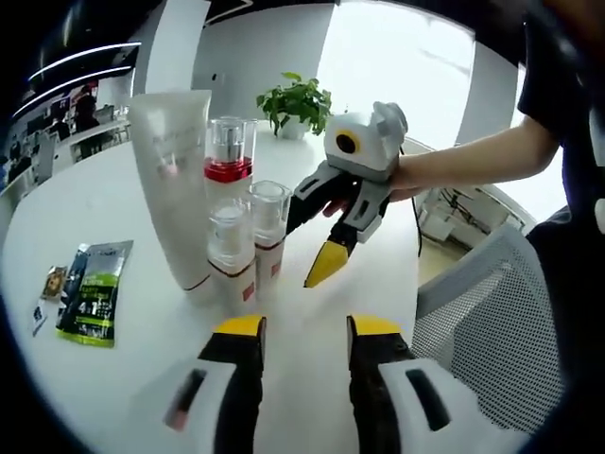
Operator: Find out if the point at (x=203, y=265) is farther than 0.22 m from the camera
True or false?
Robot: false
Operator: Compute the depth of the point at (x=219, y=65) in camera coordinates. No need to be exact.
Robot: Maybe 217 cm.
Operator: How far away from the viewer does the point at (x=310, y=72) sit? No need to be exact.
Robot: 193 cm, roughly.
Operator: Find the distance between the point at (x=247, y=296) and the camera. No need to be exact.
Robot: 15 cm or so.
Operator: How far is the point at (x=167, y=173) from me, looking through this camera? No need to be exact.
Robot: Maybe 10 cm.
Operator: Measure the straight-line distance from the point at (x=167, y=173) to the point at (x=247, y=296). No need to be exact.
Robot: Best guess: 11 cm.
